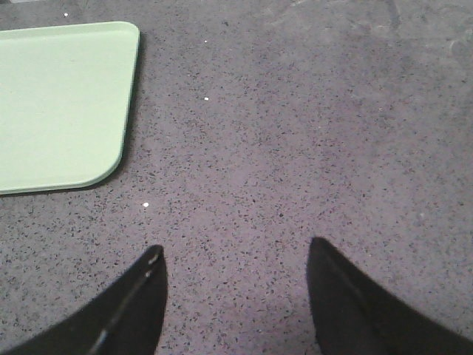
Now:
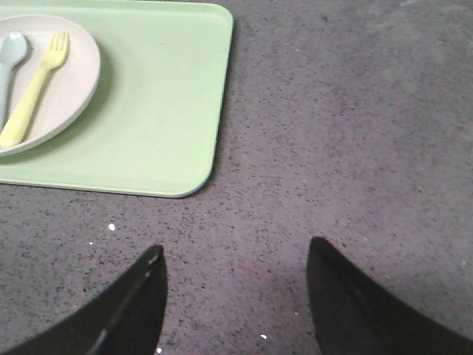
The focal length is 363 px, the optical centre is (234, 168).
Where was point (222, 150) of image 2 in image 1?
[134, 140]
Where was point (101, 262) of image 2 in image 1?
[8, 260]
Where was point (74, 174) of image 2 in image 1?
out of view
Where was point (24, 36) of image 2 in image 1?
out of view
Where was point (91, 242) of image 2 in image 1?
out of view
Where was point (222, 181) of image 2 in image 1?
[134, 167]
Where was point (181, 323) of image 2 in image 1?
hidden
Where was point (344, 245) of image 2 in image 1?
[255, 202]
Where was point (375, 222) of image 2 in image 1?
[283, 178]
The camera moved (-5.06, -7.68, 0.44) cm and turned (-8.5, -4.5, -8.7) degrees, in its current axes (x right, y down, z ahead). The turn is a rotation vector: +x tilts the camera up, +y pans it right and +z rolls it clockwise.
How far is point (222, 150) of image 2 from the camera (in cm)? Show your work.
Match in image 1: (134, 140)
Lens distortion: small
Without the rotation = (134, 140) rotated by (8.5, 4.5, 8.7) degrees = (171, 73)
Disparity in y = 73 - 150 = -77 px
Pixels from centre = 73 - 168 = -95 px
Depth = (focal length * move down - pixels from centre * move ahead) / disparity = (363 * (-7.68) - (-95) * 0.44) / (-77) = (-2787.84 - (-41.8)) / (-77) = -2746.04 / (-77) = 35.7 cm
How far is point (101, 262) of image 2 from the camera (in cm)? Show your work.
Match in image 1: (8, 260)
Lens distortion: small
Without the rotation = (8, 260) rotated by (8.5, 4.5, 8.7) degrees = (43, 171)
Disparity in y = 171 - 262 = -91 px
Pixels from centre = 171 - 168 = 3 px
Depth = (focal length * move down - pixels from centre * move ahead) / disparity = (363 * (-7.68) - 3 * 0.44) / (-91) = (-2787.84 - 1.32) / (-91) = -2789.16 / (-91) = 30.7 cm
